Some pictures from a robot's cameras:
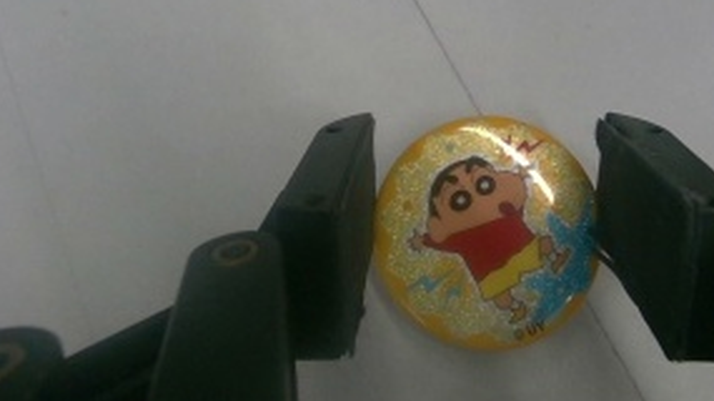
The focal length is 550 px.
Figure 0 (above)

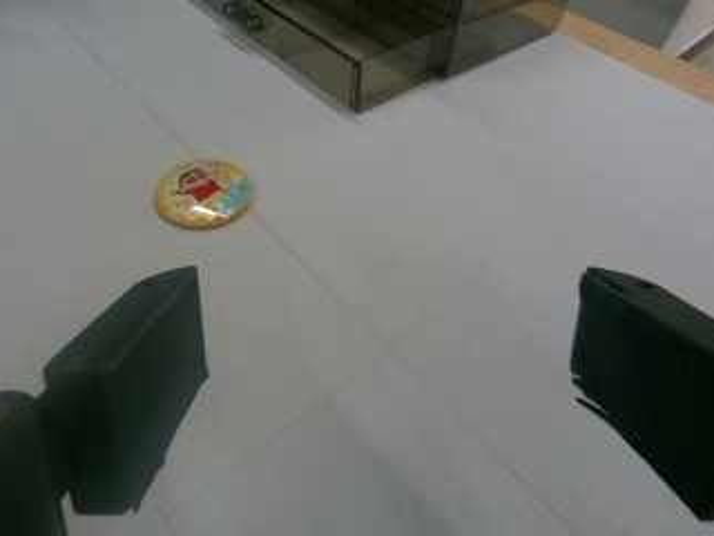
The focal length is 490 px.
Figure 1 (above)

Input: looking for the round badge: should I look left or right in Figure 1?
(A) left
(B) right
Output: A
